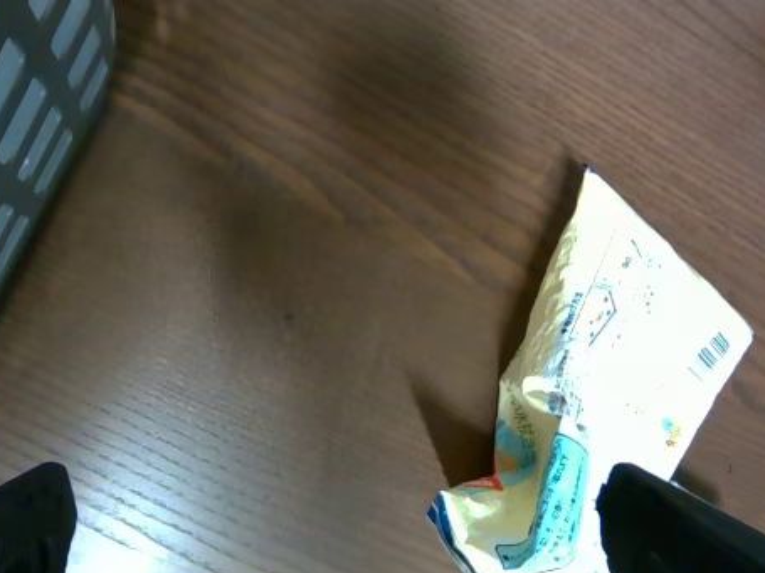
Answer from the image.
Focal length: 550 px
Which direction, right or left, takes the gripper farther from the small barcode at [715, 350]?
Left

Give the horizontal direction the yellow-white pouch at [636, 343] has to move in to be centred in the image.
Left

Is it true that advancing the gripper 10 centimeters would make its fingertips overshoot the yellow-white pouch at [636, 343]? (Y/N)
N

